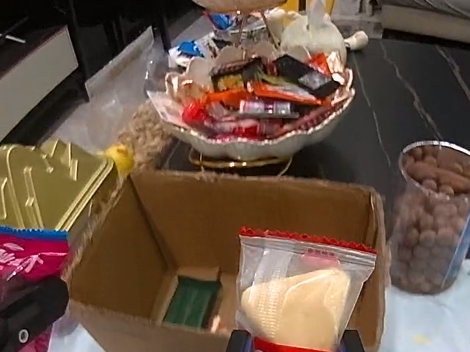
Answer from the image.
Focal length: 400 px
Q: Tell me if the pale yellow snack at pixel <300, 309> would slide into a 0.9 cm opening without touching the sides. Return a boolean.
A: False
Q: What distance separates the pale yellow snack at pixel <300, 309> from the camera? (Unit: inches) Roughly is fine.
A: 5 in
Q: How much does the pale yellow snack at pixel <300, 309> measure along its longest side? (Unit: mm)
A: 32 mm
